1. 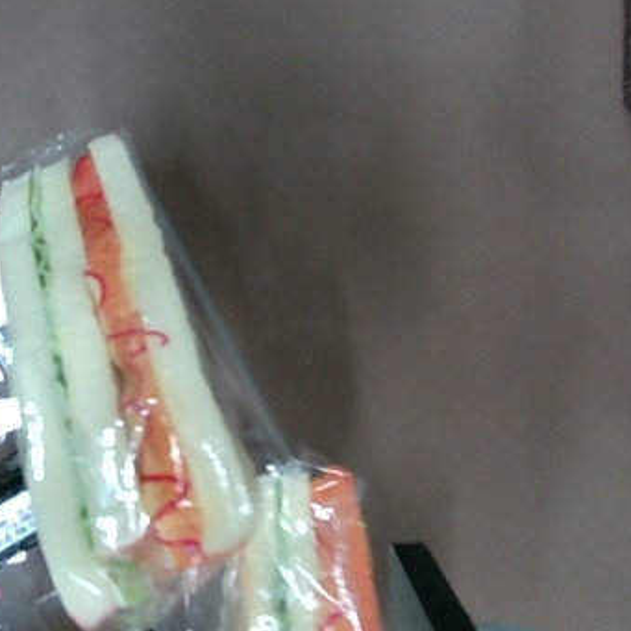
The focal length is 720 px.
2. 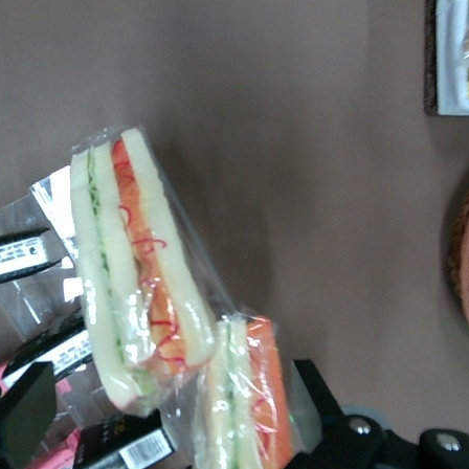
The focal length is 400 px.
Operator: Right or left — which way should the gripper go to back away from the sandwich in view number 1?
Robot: right
